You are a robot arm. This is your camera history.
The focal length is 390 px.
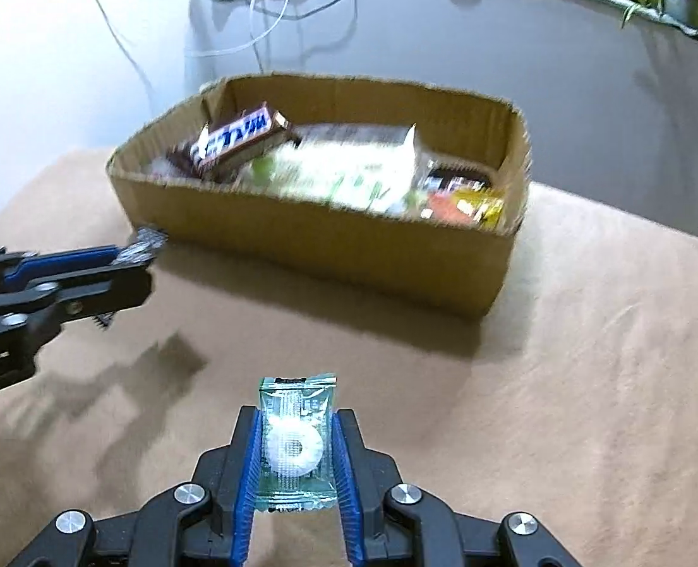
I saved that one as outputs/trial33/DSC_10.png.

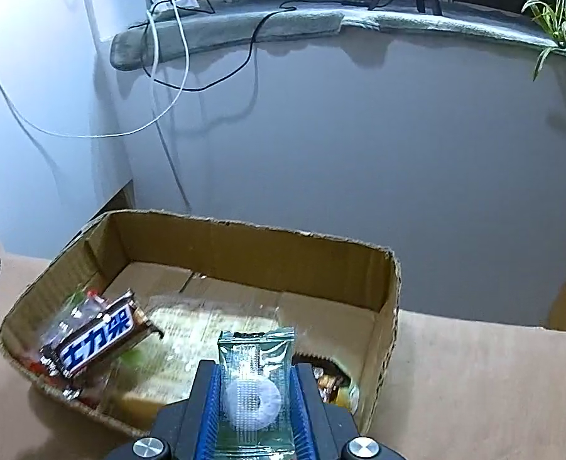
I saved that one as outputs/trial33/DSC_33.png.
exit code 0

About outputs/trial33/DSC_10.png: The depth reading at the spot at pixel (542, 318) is 20.2 cm.
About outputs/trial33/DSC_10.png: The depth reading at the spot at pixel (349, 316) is 20.5 cm.
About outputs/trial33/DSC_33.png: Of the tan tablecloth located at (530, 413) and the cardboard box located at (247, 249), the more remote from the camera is the cardboard box.
